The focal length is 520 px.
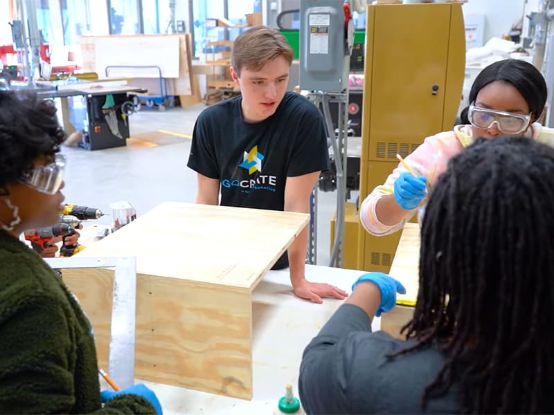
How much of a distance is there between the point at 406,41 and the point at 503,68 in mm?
1368

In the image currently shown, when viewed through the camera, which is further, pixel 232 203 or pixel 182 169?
pixel 182 169

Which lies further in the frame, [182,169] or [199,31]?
[199,31]

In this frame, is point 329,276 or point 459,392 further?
point 329,276

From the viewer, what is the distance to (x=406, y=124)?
2.70m

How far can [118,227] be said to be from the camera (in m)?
1.78

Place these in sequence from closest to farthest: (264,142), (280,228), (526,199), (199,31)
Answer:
(526,199) < (280,228) < (264,142) < (199,31)

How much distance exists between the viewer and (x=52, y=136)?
0.76 m

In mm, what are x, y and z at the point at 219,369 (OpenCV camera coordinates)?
(-121, 339, 1088)

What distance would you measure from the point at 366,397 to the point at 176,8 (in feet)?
32.0

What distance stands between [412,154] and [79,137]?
5.36 meters

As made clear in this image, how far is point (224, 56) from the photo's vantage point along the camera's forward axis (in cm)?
875

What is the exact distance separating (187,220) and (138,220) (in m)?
0.13

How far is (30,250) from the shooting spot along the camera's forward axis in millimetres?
754

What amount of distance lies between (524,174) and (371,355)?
0.95 ft

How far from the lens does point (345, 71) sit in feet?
8.41

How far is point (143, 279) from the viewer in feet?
3.55

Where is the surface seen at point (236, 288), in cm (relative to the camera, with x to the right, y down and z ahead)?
(-8, 16, 101)

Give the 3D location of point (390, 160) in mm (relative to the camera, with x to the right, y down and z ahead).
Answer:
(605, -252, 2752)

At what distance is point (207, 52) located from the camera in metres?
9.21

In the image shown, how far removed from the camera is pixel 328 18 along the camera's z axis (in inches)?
96.5

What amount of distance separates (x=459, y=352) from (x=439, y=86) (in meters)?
2.25

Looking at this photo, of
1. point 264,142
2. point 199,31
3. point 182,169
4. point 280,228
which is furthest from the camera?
point 199,31
